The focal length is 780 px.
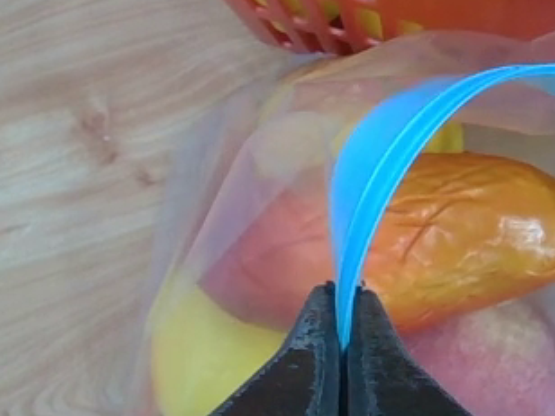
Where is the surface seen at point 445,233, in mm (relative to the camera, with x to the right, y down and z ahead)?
(45, 7, 206)

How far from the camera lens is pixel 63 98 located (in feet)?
1.233

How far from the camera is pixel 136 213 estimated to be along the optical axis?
0.365 m

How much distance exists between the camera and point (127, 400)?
1.154 ft

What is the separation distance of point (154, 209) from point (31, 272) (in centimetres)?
6.2

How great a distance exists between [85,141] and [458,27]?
0.687 feet

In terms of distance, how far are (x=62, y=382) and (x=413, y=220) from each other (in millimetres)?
214

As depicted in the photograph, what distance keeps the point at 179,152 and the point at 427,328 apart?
180mm

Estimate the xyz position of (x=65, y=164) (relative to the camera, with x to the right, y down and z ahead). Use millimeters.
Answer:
(-97, -20, 371)

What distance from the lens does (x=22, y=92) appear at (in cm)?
37.8

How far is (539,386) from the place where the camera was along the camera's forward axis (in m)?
0.225

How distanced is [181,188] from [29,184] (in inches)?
2.77

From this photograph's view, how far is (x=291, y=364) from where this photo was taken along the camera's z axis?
105 millimetres

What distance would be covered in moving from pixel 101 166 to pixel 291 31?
0.382 feet

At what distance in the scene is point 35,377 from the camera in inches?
14.15

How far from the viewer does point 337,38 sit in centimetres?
28.7

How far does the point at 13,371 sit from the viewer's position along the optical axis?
361 mm

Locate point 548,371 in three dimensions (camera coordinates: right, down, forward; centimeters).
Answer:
(8.2, 4.9, 22.7)
